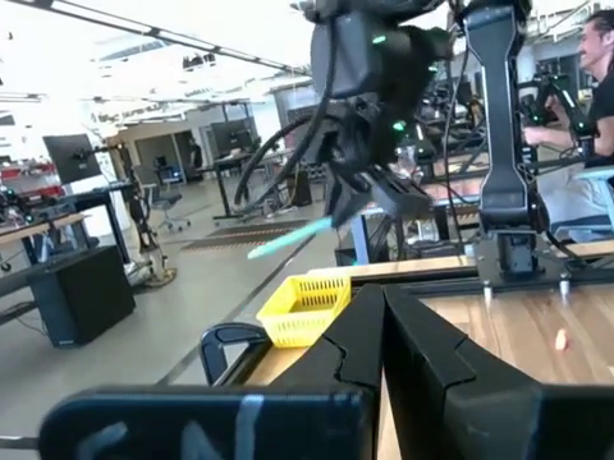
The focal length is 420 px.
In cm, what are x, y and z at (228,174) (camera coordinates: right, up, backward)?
(-97.3, 70.0, -536.0)

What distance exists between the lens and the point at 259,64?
195.01 inches

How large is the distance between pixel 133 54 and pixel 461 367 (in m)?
5.408

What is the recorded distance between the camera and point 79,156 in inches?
152.62

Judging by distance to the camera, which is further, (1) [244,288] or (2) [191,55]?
(2) [191,55]

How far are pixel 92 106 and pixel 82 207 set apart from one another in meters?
1.490

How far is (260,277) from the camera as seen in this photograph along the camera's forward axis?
3.625m

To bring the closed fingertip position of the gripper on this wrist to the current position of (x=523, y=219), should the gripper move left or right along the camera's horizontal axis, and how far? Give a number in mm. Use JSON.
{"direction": "right", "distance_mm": 293}

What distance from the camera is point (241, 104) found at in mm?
5050

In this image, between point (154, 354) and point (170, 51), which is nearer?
point (154, 354)

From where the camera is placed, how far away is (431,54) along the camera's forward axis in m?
0.322

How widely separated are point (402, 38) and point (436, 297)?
43.7cm

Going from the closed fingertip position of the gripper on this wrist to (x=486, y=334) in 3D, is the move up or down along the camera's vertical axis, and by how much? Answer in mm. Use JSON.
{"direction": "down", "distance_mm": 113}

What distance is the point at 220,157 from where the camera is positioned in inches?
202.42

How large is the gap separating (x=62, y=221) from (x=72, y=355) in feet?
3.735

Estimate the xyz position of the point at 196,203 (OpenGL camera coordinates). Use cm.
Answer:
(-136.9, 32.8, -537.4)

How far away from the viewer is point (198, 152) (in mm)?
5082

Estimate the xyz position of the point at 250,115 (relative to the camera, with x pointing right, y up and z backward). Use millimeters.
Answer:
(-669, 1378, -5094)

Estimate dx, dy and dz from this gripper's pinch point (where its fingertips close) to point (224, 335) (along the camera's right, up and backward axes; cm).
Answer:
(-13.5, -12.8, -48.5)

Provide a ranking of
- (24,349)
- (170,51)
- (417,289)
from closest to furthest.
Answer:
(417,289) < (24,349) < (170,51)

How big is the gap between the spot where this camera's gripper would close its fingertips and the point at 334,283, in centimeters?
58.5

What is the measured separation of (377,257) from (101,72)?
13.576ft

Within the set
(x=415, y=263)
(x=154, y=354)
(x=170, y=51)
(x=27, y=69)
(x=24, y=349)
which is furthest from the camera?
(x=170, y=51)

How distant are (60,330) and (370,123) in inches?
129.88

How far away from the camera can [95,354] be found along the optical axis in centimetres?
281.6

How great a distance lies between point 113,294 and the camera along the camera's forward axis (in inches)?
130.62

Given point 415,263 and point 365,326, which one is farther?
point 415,263
